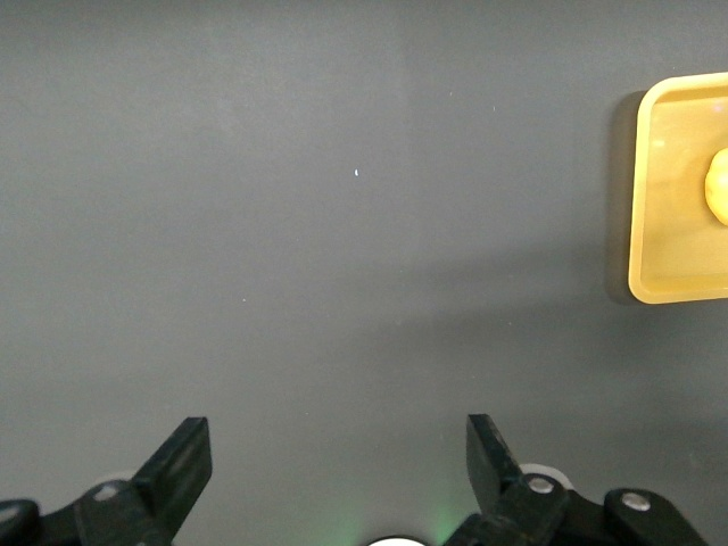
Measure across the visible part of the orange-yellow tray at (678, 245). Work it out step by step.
True size ≈ 26.6 cm
Edges: (678, 77), (678, 300)
Size in pixels = 300 - 77 = 223 px
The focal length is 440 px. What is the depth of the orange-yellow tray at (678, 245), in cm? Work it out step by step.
Distance = focal length * true size / size in pixels = 440 * 26.6 / 223 = 52.5 cm
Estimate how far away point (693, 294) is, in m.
0.555
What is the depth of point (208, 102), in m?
0.519
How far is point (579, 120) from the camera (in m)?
0.522
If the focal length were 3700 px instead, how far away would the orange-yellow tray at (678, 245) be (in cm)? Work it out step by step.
Distance = focal length * true size / size in pixels = 3700 * 26.6 / 223 = 441.3 cm
